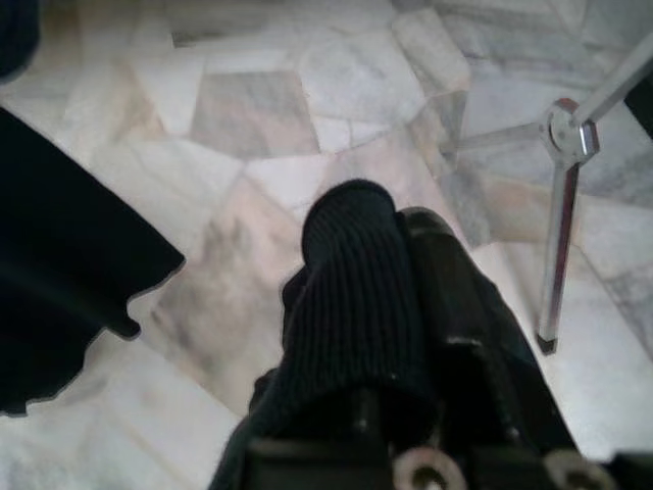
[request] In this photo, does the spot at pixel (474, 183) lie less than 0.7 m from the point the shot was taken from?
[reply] no
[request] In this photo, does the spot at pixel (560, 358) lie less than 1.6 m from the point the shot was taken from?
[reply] yes
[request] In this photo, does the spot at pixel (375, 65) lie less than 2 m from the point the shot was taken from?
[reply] yes
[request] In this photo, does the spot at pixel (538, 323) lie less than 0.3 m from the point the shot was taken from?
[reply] no
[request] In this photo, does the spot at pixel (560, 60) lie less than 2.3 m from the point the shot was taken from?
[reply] yes
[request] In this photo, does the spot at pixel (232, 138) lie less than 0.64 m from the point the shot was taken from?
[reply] no
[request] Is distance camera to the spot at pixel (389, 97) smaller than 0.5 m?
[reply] no
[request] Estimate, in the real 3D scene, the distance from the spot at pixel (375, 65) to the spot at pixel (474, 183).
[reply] 0.375 m
